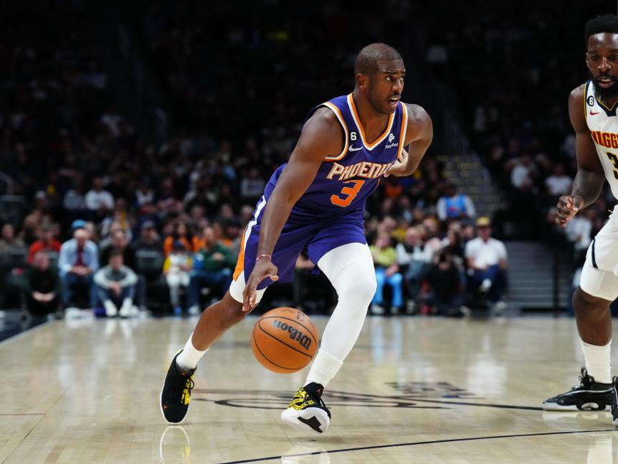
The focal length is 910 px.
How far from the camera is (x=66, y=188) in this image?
16406mm

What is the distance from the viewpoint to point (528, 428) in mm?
4798

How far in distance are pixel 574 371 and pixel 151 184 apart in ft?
37.2

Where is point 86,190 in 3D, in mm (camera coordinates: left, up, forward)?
(4015, 751, 16328)

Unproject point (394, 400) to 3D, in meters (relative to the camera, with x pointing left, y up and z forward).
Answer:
(-0.55, -1.08, 5.80)

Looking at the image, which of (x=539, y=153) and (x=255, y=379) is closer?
(x=255, y=379)

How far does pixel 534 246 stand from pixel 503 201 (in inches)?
60.4

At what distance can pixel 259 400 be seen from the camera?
5.79 m

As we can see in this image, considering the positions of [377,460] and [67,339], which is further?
[67,339]

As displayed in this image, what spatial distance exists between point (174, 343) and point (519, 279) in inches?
317

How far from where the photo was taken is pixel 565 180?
54.6 ft

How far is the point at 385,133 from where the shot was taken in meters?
4.78

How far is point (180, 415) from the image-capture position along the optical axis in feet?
16.2

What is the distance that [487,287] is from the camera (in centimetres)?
1413

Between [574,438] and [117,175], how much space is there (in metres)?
13.3

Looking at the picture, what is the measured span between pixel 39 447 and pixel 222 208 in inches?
421

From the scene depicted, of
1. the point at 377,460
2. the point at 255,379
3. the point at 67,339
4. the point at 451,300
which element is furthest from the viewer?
the point at 451,300

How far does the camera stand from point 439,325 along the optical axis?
12197 millimetres

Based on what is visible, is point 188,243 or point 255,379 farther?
point 188,243

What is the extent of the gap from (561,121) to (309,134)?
1597 cm

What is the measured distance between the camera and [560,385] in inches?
255

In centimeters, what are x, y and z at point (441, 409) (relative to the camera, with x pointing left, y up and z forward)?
(-80, -106, 543)

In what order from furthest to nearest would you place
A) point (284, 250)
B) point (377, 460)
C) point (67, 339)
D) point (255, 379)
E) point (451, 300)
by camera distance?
point (451, 300), point (67, 339), point (255, 379), point (284, 250), point (377, 460)
